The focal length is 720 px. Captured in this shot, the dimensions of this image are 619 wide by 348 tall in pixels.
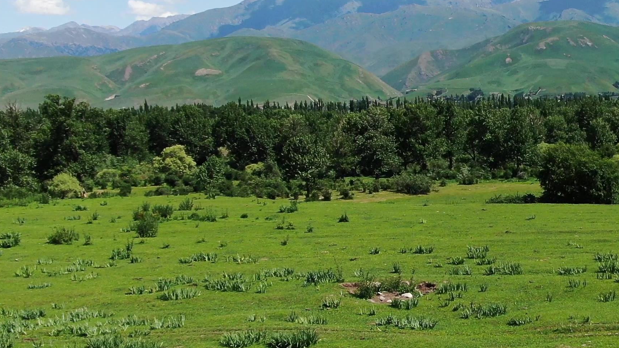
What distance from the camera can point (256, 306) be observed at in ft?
109

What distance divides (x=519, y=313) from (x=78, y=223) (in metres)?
49.9

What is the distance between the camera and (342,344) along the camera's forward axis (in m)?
25.0

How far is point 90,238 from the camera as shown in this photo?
2357 inches

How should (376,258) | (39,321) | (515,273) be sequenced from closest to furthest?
1. (39,321)
2. (515,273)
3. (376,258)

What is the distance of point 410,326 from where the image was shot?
1085 inches

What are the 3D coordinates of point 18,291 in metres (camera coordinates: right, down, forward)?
(-14.31, 6.00, 40.31)

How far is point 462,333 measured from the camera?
1039 inches

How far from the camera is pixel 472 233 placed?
55.2 m

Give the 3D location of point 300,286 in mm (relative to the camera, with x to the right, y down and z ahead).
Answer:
(-299, 5814, 37686)

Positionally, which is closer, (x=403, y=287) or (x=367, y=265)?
(x=403, y=287)

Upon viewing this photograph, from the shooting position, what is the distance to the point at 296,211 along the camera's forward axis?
7429 centimetres

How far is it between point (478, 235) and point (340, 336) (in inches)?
1194

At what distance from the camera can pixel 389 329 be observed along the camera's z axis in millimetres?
27313

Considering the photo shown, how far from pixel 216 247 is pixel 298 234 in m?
7.46

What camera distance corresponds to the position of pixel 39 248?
183 feet

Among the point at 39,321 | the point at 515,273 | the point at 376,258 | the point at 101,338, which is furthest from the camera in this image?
the point at 376,258

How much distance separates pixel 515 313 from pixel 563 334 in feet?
13.5

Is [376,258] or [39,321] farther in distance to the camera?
[376,258]

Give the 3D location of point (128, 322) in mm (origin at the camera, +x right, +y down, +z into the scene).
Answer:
(-6944, 5976, 30746)

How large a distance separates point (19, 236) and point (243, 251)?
1971 cm

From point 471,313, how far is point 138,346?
1283 cm

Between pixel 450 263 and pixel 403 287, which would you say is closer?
pixel 403 287
